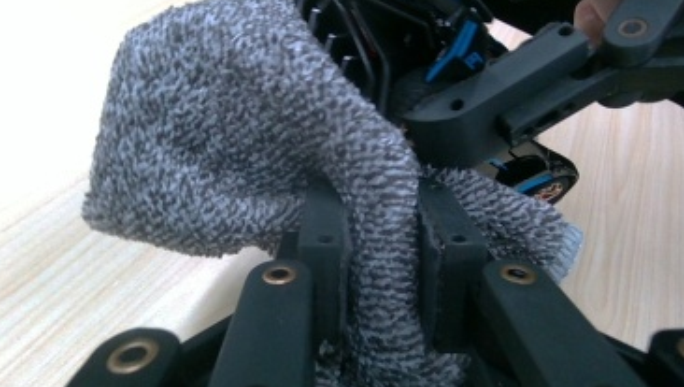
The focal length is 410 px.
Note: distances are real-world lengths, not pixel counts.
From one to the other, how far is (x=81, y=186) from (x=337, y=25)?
0.17 meters

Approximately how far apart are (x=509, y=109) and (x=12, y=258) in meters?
0.21

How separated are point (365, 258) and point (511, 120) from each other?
0.04 m

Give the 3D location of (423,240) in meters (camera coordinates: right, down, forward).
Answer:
(0.016, 0.009, 0.081)

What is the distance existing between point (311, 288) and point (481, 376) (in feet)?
0.11

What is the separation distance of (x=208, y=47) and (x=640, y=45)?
0.09 m

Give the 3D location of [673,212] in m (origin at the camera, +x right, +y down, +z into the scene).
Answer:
(0.246, 0.014, 0.301)

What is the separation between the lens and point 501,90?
0.08 metres

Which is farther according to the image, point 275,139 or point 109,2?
point 109,2

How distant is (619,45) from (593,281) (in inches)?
8.08

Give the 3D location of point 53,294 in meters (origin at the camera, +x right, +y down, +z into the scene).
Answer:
(-0.128, 0.045, 0.177)

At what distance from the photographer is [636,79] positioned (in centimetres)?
8.7

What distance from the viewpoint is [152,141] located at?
0.299 feet

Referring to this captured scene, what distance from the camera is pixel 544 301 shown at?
2.42 inches

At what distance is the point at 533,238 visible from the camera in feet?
0.31

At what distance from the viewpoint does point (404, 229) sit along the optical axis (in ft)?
0.28

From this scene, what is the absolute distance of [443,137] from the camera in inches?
3.44

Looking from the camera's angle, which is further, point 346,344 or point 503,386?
point 346,344

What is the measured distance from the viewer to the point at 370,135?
0.09 metres

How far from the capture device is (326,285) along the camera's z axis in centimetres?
7.3

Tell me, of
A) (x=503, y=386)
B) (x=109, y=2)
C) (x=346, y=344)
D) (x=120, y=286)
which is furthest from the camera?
(x=109, y=2)

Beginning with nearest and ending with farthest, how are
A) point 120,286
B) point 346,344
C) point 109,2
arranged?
point 346,344
point 120,286
point 109,2
